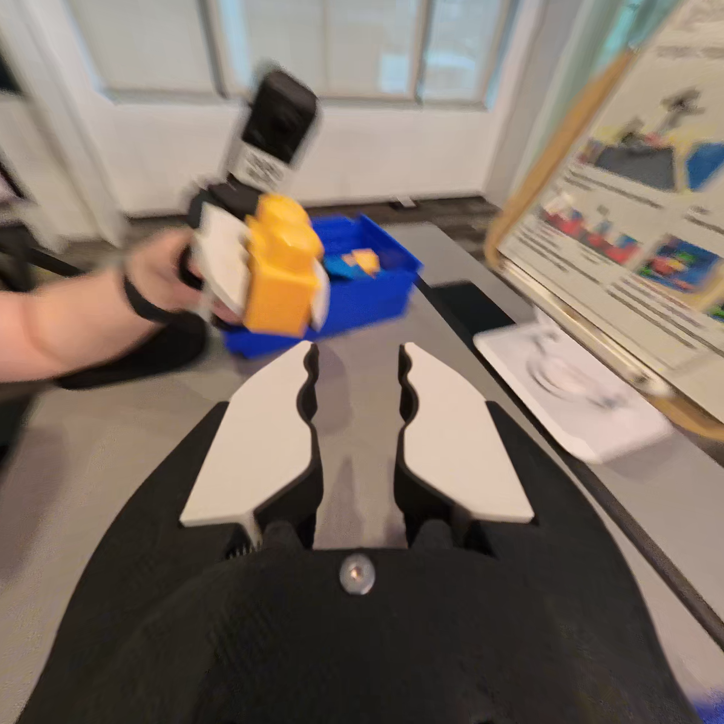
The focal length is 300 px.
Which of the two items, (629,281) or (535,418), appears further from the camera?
(535,418)

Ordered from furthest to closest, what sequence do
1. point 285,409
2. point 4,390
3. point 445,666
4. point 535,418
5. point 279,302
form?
point 4,390 > point 535,418 > point 279,302 > point 285,409 > point 445,666

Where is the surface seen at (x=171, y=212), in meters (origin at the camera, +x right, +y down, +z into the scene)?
(-1.525, -1.196, 2.430)

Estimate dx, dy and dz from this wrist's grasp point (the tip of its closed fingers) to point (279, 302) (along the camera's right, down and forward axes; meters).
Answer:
(-0.044, -0.026, 0.020)

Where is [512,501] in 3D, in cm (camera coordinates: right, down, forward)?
(3.2, 3.0, 6.5)

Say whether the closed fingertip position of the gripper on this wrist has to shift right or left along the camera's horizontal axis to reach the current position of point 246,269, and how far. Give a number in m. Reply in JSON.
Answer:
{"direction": "left", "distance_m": 0.064}

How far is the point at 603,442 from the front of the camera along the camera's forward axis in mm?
369

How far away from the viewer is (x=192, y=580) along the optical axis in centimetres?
5.0

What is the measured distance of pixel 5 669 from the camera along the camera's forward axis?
0.22 meters

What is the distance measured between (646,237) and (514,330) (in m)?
0.24

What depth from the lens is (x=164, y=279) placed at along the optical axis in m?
0.28

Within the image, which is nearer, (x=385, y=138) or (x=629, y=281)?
(x=629, y=281)

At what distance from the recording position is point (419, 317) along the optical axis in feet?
1.73

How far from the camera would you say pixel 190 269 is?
0.764ft

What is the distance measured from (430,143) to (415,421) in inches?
133.50

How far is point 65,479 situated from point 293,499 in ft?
1.26

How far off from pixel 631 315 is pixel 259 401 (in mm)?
334

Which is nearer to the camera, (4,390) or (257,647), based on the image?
(257,647)

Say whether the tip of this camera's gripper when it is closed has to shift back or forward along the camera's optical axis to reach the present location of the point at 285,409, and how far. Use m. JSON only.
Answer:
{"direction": "back", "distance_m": 0.055}

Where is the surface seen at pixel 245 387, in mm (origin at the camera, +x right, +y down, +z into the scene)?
(-38, 8, 99)

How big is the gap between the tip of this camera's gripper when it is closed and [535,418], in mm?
347

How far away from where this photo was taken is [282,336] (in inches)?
16.95

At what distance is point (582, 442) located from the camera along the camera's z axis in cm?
36.7

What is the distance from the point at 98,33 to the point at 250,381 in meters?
2.96

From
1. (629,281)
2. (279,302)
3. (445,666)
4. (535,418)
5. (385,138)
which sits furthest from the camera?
(385,138)

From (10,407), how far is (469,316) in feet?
2.27

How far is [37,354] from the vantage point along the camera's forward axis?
0.34 metres
